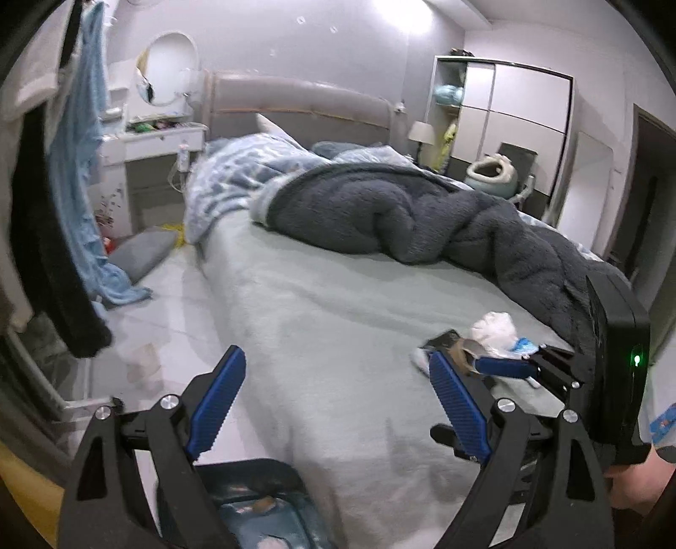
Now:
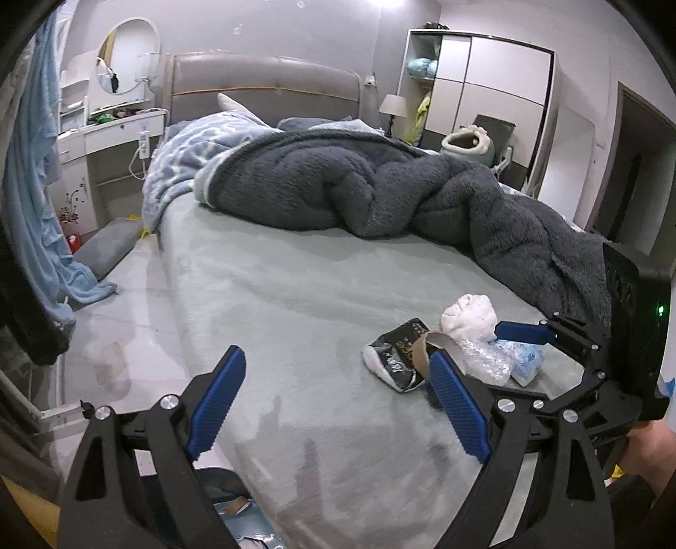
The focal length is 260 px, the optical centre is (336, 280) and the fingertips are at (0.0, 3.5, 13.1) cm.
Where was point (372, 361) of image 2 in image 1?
[420, 360]
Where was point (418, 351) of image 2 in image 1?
[455, 354]
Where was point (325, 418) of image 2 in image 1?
[380, 410]
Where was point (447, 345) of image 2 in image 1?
[477, 350]
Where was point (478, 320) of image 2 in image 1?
[501, 332]
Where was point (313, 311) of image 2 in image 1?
[369, 322]
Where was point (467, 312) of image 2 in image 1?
[491, 326]
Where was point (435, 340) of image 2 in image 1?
[468, 346]
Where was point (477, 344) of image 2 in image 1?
[500, 351]
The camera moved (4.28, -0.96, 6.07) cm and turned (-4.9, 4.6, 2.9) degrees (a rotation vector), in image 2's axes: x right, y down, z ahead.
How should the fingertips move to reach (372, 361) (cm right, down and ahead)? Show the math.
Match in image 1: (420, 360)
Lens distortion: too large to triangulate
Depth by eye ≈ 21.5 cm
Right of the camera ≈ 3.1 cm
Down from the camera ≈ 7.0 cm
From the fingertips = (right, down, depth) - fingertips = (3.1, 7.0, 21.5) - (0.0, 3.5, 13.1) = (3.1, 3.5, 8.4) cm
Is that point where the fingertips would close? no
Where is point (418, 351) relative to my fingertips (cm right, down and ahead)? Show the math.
Match in image 1: (455, 354)
Lens distortion: too large to triangulate
Depth by eye ≈ 20.6 cm
Right of the camera ≈ 7.0 cm
Down from the camera ≈ 6.0 cm
From the fingertips = (right, down, depth) - fingertips = (7.0, 6.0, 20.6) - (0.0, 3.5, 13.1) = (7.0, 2.5, 7.5) cm
Is that point where the fingertips would close? no
